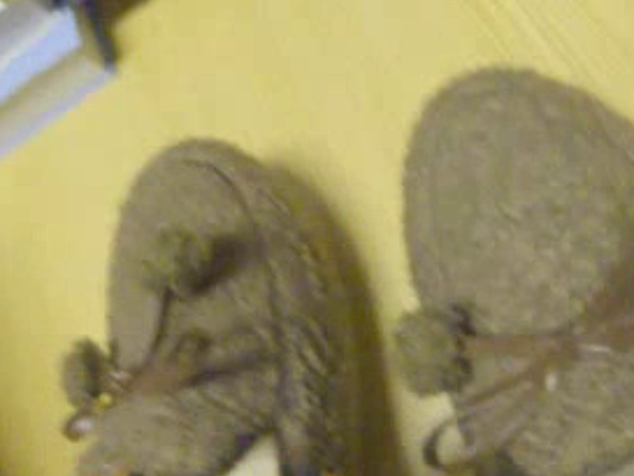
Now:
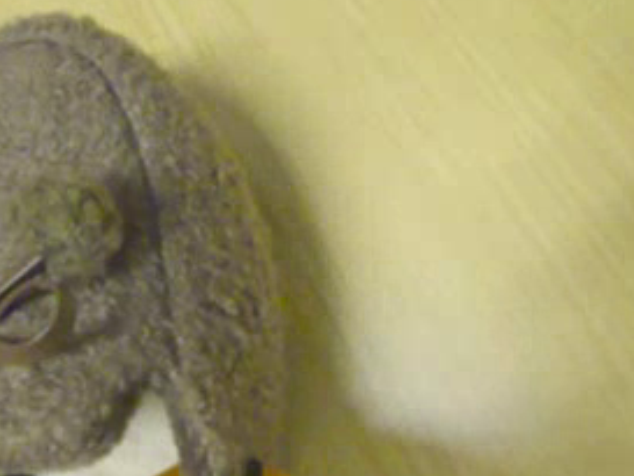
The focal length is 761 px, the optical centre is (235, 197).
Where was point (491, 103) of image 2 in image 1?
out of view
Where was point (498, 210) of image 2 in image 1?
out of view
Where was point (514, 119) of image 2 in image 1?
out of view
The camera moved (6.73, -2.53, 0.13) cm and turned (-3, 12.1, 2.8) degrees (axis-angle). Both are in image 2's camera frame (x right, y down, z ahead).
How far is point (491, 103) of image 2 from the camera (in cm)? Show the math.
In image 1: out of view, so can't triangulate
Depth by eye ~ 22.6 cm
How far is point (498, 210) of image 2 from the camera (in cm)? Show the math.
In image 1: out of view, so can't triangulate
Depth by eye ~ 21.6 cm
